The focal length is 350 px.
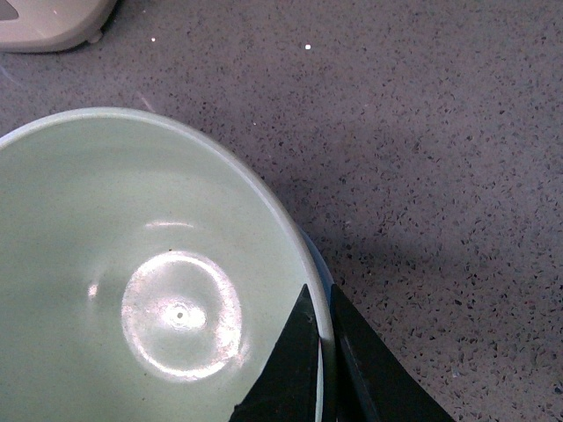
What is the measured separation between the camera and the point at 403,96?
0.208 m

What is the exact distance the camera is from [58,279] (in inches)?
5.43

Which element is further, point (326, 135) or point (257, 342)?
point (326, 135)

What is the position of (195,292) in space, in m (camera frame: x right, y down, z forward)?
(-0.035, 0.032, 0.144)

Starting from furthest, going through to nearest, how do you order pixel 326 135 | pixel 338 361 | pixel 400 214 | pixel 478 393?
1. pixel 326 135
2. pixel 400 214
3. pixel 478 393
4. pixel 338 361

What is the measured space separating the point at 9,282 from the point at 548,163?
252mm

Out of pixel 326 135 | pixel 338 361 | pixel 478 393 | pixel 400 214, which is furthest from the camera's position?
pixel 326 135

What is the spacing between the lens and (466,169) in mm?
189

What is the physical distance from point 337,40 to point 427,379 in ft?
0.674

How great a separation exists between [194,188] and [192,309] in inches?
2.08

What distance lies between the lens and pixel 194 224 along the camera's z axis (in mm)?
137

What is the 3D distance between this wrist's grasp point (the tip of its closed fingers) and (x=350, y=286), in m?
0.086

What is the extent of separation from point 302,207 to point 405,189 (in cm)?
5.7

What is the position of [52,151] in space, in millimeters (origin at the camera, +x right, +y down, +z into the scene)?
(-68, -19, 102)

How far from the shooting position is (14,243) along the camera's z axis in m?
0.124

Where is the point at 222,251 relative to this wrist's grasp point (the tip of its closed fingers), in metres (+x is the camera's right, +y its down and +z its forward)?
(-0.032, -0.008, 0.038)

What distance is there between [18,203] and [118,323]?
0.061 metres

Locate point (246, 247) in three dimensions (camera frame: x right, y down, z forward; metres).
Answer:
(-0.013, 0.012, 0.130)

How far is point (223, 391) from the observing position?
13.5 centimetres

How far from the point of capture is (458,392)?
15.8 cm

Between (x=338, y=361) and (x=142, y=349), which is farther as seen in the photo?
(x=142, y=349)

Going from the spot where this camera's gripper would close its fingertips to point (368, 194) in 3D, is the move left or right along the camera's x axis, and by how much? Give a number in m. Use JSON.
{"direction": "right", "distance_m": 0.040}

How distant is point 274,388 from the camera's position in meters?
0.063

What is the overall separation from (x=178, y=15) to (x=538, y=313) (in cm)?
29.6

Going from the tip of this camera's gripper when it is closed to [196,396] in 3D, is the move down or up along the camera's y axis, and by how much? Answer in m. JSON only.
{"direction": "down", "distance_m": 0.049}

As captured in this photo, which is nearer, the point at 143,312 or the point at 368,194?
the point at 143,312

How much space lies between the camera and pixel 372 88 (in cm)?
21.4
